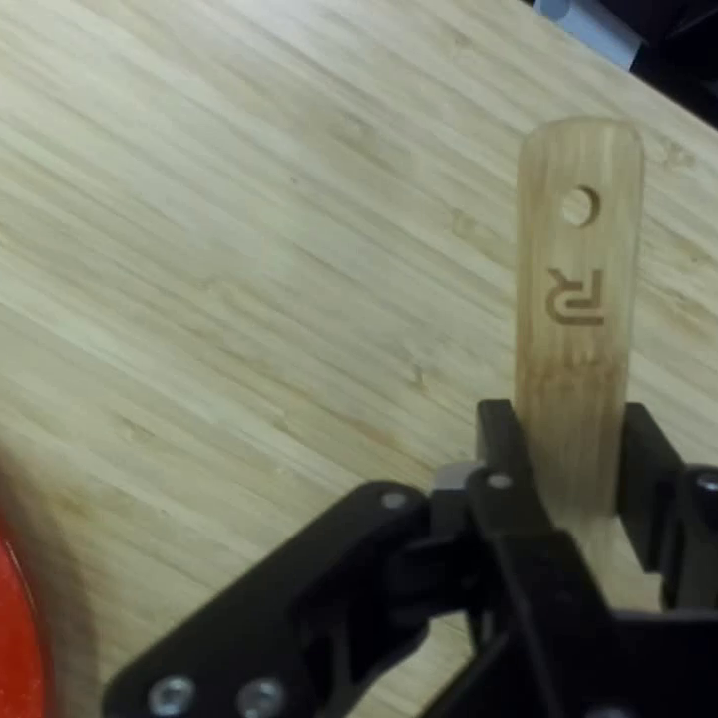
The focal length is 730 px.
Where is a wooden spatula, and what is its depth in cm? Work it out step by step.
Position in the image: (580, 168)
Opposite edges: (516, 347), (628, 351)
Size in pixels = √((628 - 516)² + (351 - 347)²) = 112 px
True size ≈ 2.3 cm
Depth = focal length × true size / size in pixels = 730 × 2.3 / 112 = 15.0 cm
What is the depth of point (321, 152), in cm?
21.7
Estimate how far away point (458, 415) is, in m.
0.236
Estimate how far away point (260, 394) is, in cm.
23.6
